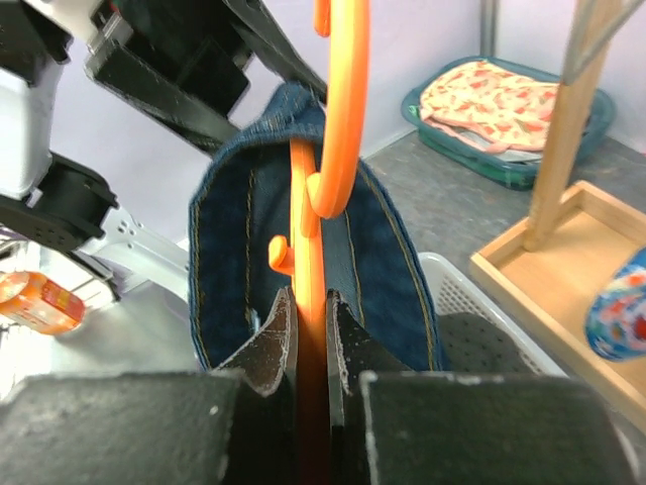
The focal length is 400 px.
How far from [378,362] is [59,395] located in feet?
0.197

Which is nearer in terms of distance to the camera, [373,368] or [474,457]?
[474,457]

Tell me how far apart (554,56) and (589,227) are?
14.73 inches

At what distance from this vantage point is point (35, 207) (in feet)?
1.419

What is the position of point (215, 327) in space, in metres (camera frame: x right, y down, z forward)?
(-0.054, 0.043, 0.201)

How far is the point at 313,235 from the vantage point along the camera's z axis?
12.9cm

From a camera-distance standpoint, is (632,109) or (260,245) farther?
(632,109)

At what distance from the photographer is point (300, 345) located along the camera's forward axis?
9.3 cm

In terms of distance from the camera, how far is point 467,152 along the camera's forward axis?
29.23 inches

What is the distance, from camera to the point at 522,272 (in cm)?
63.5

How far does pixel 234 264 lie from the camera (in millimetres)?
202

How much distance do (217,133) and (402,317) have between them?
0.143m

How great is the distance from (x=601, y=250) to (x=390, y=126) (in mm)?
515

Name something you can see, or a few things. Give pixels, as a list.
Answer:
- orange hanger (348,101)

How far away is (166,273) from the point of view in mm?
547

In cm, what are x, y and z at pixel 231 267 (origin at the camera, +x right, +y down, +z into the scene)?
(-4.6, 1.2, 20.1)

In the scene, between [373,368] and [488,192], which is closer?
[373,368]

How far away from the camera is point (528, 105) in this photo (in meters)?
0.702
